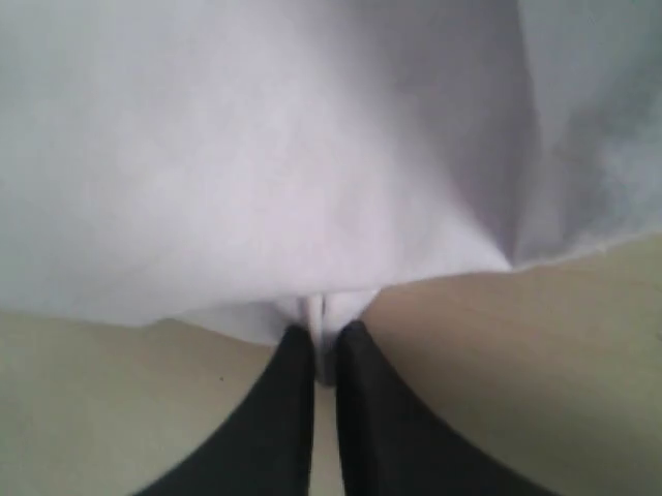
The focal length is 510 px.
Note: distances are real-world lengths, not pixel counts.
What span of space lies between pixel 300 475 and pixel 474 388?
0.186ft

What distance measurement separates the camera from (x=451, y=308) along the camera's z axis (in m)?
0.110

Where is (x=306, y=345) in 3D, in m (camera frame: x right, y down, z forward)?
(-0.005, 0.024, 0.105)

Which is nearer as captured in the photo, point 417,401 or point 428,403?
point 417,401

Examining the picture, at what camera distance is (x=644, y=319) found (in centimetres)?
8.9

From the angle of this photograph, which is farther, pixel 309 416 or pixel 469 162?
pixel 469 162

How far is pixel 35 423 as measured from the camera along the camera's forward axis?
23.2cm

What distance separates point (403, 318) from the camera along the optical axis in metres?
0.117

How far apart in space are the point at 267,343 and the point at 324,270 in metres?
0.032

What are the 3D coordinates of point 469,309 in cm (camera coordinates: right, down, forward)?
(2.9, 1.7, 10.7)

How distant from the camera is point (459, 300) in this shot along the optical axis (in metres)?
0.108

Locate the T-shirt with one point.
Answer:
(260, 155)

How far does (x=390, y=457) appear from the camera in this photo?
0.068 meters

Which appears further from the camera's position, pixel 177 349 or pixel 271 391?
pixel 177 349

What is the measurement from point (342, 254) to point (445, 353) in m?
0.032

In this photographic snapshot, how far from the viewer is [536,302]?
9.9 cm

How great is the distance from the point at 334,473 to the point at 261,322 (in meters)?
0.043

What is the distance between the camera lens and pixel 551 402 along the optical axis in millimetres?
99
